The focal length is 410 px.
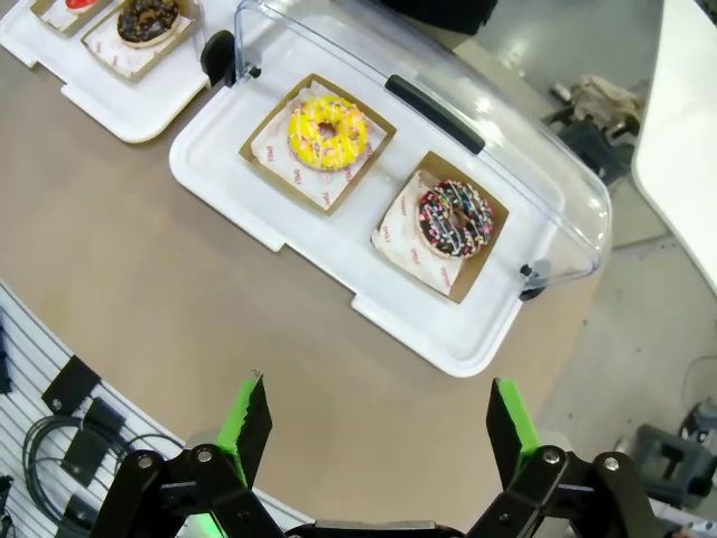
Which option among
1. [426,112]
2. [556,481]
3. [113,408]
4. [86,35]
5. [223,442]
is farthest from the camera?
[113,408]

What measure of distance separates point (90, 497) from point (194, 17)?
748 mm

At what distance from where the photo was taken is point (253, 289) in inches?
17.76

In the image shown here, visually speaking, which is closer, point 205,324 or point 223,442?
point 223,442

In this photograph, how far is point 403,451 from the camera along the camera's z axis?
466 mm

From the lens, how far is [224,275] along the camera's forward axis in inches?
17.56

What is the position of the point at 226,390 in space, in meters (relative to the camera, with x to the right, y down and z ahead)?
(-0.150, 0.127, 0.433)

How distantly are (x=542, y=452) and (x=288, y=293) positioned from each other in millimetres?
390

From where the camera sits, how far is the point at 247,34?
36.8cm

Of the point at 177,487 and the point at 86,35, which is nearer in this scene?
the point at 177,487

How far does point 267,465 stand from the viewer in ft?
1.418

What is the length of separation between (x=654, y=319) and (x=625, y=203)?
0.575 metres

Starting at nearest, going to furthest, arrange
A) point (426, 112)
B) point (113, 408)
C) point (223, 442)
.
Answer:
point (223, 442), point (426, 112), point (113, 408)

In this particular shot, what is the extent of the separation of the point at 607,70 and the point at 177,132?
232.8 centimetres

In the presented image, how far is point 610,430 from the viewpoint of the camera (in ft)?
4.832

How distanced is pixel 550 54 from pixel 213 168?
1.980 metres

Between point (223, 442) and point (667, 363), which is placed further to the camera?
point (667, 363)

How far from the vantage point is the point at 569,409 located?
1.435 metres

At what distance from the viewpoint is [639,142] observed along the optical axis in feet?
2.138

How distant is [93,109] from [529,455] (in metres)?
0.553

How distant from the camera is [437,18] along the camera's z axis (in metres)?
0.695

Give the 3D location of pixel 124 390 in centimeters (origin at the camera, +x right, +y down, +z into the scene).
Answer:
(-27.3, 13.1, 40.8)

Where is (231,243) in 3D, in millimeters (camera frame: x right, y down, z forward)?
(-147, -39, 451)
